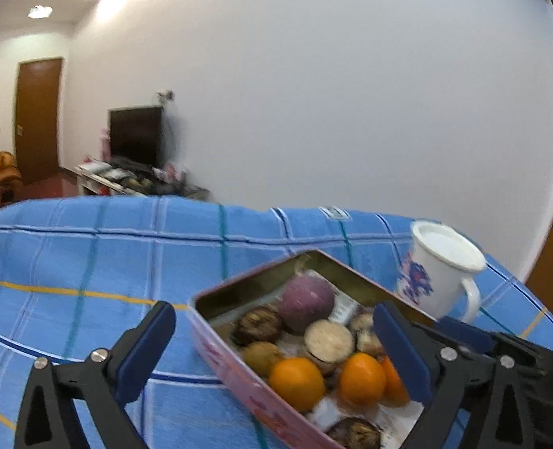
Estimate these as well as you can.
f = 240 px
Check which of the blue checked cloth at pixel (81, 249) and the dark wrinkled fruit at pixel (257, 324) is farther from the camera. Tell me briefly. The blue checked cloth lies farther out.
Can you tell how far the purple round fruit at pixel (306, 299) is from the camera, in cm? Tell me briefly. About 18.7 centimetres from the camera.
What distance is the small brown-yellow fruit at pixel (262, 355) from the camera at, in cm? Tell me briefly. It's roughly 15.4 centimetres from the lens.
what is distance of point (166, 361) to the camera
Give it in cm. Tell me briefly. About 15.3 centimetres from the camera.
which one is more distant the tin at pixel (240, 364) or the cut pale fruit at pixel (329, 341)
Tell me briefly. The cut pale fruit is further.
